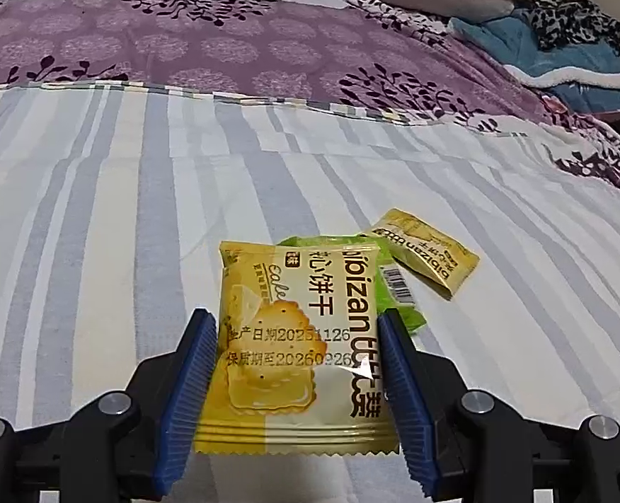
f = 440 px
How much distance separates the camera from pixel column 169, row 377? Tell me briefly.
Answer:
Pixel column 169, row 377 lies at roughly 8.8 cm from the camera.
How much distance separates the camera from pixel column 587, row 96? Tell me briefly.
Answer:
Pixel column 587, row 96 lies at roughly 95.6 cm from the camera.
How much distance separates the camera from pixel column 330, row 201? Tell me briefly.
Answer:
Pixel column 330, row 201 lies at roughly 32.1 cm from the camera.
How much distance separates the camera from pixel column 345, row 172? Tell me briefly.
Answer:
Pixel column 345, row 172 lies at roughly 36.9 cm from the camera.
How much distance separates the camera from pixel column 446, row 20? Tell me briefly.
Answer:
Pixel column 446, row 20 lies at roughly 113.0 cm from the camera.
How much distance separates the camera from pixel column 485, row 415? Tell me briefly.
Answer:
Pixel column 485, row 415 lies at roughly 7.4 cm from the camera.
